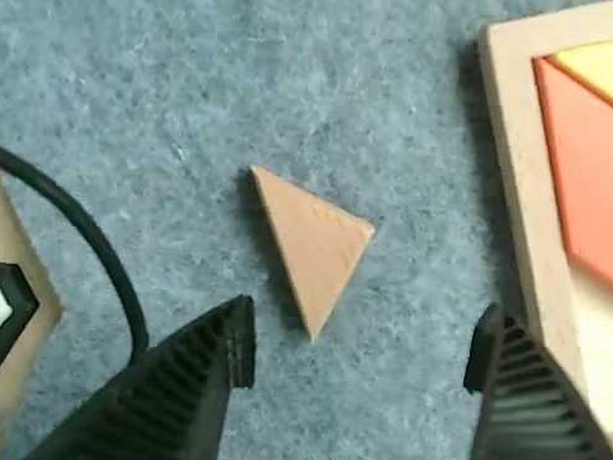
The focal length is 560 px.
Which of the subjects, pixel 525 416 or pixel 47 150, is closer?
pixel 525 416

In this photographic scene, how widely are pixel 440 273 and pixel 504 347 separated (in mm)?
48

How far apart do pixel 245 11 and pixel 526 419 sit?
11.2cm

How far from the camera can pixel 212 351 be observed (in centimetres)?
10.7

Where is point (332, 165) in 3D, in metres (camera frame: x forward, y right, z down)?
(0.148, 0.007, -0.017)

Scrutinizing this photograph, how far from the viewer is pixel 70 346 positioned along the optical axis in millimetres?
151

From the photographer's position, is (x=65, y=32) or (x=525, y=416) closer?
(x=525, y=416)

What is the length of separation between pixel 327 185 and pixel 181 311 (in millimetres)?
51

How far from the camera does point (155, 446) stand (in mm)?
84

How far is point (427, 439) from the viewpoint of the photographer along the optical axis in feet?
0.516

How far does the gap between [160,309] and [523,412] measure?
0.094 m

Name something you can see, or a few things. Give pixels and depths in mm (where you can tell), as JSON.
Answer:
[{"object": "small tan triangle", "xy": [312, 245], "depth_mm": 144}, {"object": "black cable", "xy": [98, 239]}]

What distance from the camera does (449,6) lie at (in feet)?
0.477

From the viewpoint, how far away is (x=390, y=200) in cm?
15.0

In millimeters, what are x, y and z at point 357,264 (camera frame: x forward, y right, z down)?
(152, 14, 9)

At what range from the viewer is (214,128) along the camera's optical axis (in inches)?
5.76

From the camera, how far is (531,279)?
0.479ft
